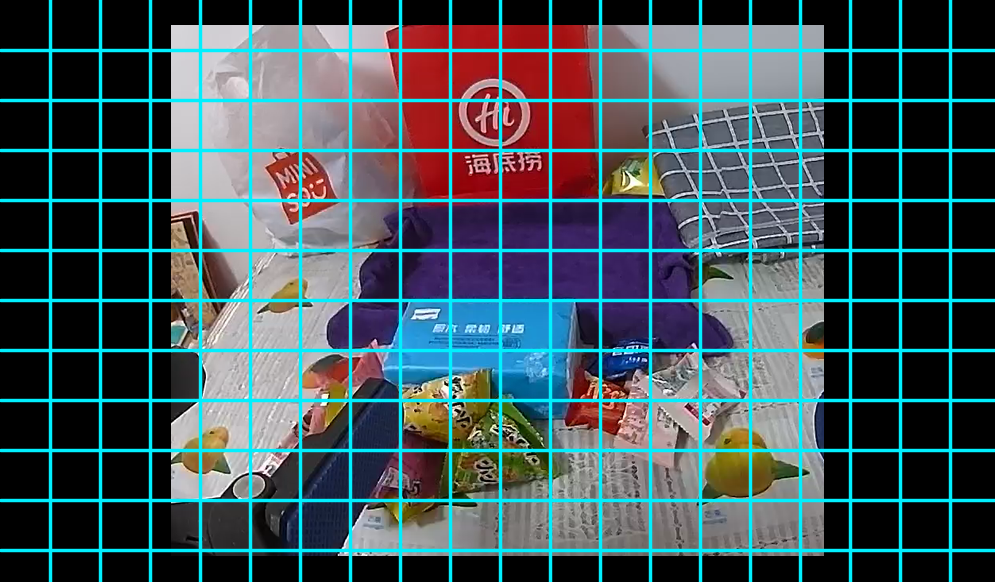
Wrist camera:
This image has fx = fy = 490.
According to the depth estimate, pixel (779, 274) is 18 inches from the camera.
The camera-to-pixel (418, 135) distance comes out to 23 inches.
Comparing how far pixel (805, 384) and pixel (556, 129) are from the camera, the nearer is pixel (805, 384).
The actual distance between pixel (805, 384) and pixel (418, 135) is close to 20 inches.
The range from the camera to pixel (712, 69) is 23 inches.
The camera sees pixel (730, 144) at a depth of 22 inches.
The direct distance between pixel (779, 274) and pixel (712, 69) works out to 13 inches.
